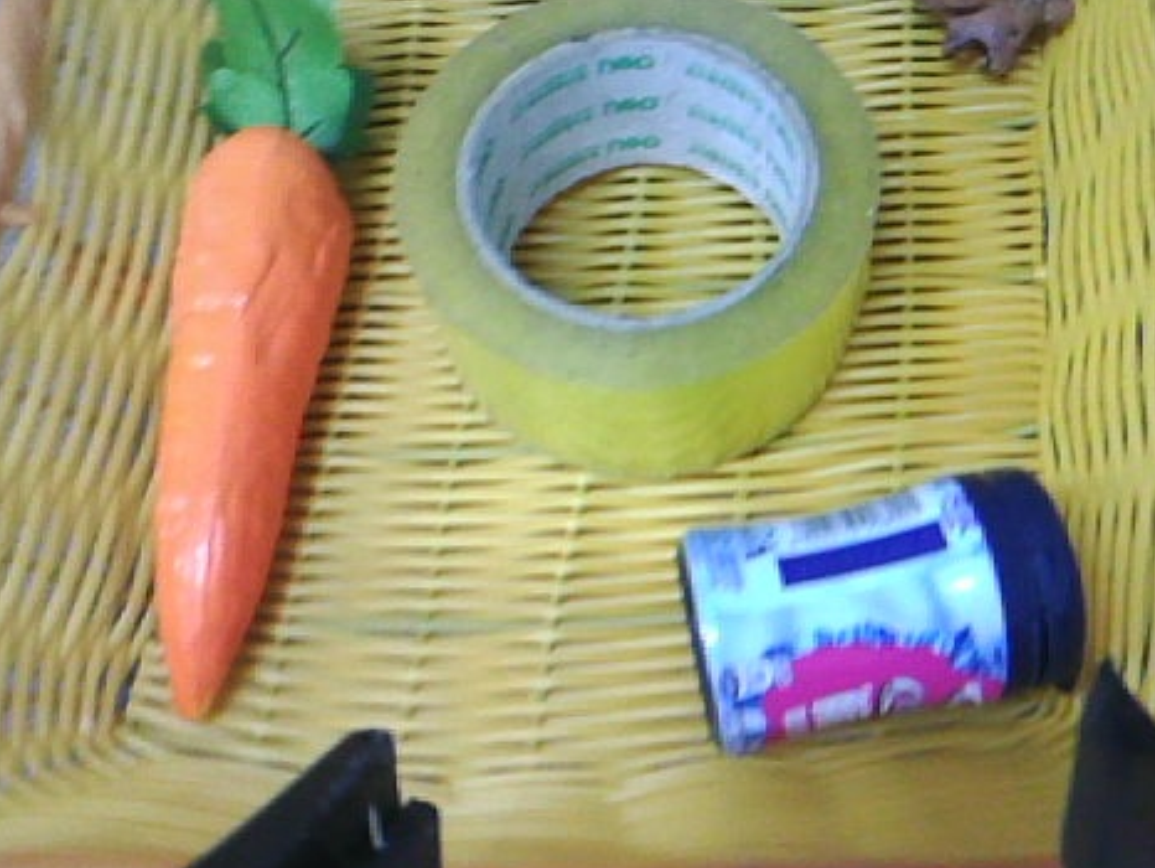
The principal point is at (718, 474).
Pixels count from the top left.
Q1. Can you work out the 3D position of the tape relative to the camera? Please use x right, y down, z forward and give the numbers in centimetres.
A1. (-2.9, -9.9, 30.7)

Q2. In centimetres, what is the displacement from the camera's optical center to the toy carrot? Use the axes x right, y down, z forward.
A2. (-11.0, -6.2, 29.8)

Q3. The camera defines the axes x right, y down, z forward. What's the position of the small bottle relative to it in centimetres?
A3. (4.2, 2.4, 24.2)

